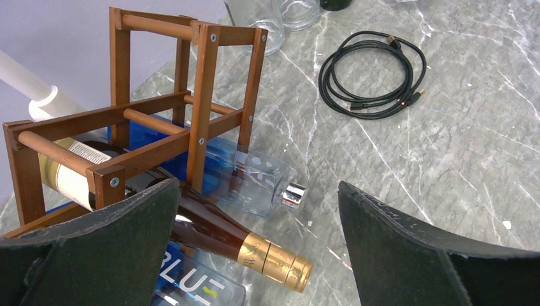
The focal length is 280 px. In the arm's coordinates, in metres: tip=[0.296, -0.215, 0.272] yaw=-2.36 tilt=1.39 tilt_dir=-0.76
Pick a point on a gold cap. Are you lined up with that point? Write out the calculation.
Gold cap: at (286, 266)
Going straight down, the gripper lands at: (301, 257)
Offset right in the picture ≈ -0.001 m
Offset up in the picture ≈ -0.027 m
Picture right, in the arm's axes = (cos(yaw), sin(yaw)) = (cos(-2.36), sin(-2.36)) = (-0.710, -0.704)
Picture up, in the arm's axes = (-sin(yaw), cos(yaw)) = (0.704, -0.710)
Move = offset right * picture right + offset up * picture up = -0.001 * (-0.710, -0.704) + (-0.027) * (0.704, -0.710) = (-0.018, 0.020) m
Goal = tip + move = (0.296, -0.215) + (-0.018, 0.020) = (0.278, -0.195) m
Distance to move = sqrt((-0.018)^2 + 0.020^2) = 0.027 m
Lined up (within 0.02 m)? 0.027 >= 0.02, so no
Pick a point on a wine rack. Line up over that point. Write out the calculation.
Wine rack: at (30, 136)
Going straight down, the gripper lands at: (301, 257)
Offset right in the picture ≈ -0.209 m
Offset up in the picture ≈ 0.069 m
Picture right, in the arm's axes = (cos(yaw), sin(yaw)) = (cos(-2.36), sin(-2.36)) = (-0.710, -0.704)
Picture up, in the arm's axes = (-sin(yaw), cos(yaw)) = (0.704, -0.710)
Move = offset right * picture right + offset up * picture up = -0.209 * (-0.710, -0.704) + 0.069 * (0.704, -0.710) = (0.197, 0.098) m
Goal = tip + move = (0.296, -0.215) + (0.197, 0.098) = (0.493, -0.117) m
Distance to move = sqrt(0.197^2 + 0.098^2) = 0.220 m
Lined up before the move (within 0.02 m)? 0.220 >= 0.02, so no
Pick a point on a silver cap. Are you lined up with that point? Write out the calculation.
Silver cap: at (295, 192)
Going straight down, the gripper lands at: (301, 257)
Offset right in the picture ≈ 0.003 m
Offset up in the picture ≈ 0.059 m
Picture right, in the arm's axes = (cos(yaw), sin(yaw)) = (cos(-2.36), sin(-2.36)) = (-0.710, -0.704)
Picture up, in the arm's axes = (-sin(yaw), cos(yaw)) = (0.704, -0.710)
Move = offset right * picture right + offset up * picture up = 0.003 * (-0.710, -0.704) + 0.059 * (0.704, -0.710) = (0.039, -0.044) m
Goal = tip + move = (0.296, -0.215) + (0.039, -0.044) = (0.335, -0.259) m
Distance to move = sqrt(0.039^2 + (-0.044)^2) = 0.059 m
Lined up (within 0.02 m)? 0.059 >= 0.02, so no
